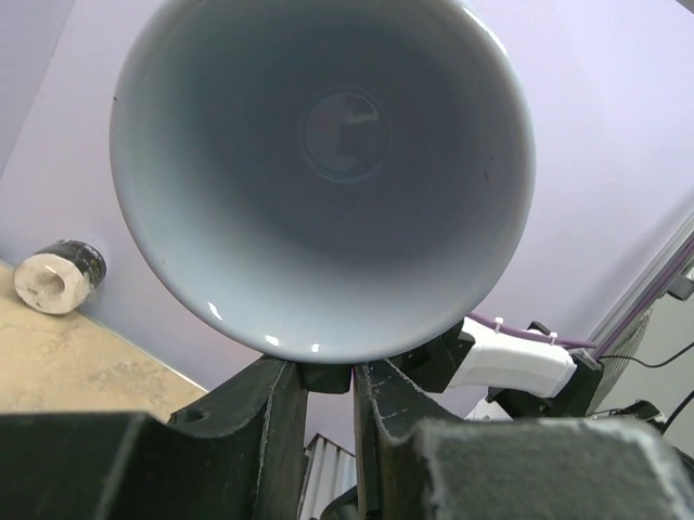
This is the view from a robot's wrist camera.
Query: Say how far the surface at (548, 453) is from the surface at (450, 220). (in centimetres)
Result: Approx. 8.5 centimeters.
Query: Does the camera see the surface at (536, 225) from a shorter distance than the surface at (468, 168)? Write 1 for yes and 0 for no.
Result: 0
Query: Estimate depth: the surface at (635, 183). (in centimetres)
Result: Approx. 66.3 centimeters.
